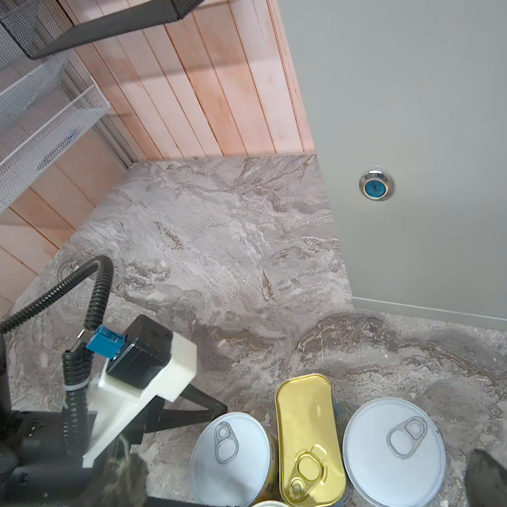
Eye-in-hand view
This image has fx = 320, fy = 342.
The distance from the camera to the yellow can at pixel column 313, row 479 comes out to 26.2 cm.
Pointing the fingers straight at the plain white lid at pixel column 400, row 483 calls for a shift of 7.2 cm right and 13.7 cm down.
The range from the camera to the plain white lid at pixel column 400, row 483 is 23.3 cm.
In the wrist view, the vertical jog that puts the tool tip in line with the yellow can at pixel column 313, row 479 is 16.2 cm down.
